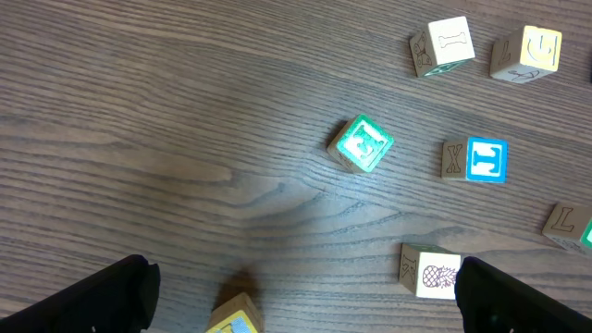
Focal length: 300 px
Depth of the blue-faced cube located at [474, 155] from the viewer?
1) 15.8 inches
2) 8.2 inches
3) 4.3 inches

2) 8.2 inches

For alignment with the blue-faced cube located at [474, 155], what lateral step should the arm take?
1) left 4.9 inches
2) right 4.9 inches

2) right 4.9 inches

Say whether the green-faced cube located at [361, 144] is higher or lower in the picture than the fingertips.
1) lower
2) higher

2) higher

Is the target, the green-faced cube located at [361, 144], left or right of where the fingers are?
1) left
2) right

2) right

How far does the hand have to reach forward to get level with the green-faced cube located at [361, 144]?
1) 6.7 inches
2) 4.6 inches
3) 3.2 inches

2) 4.6 inches

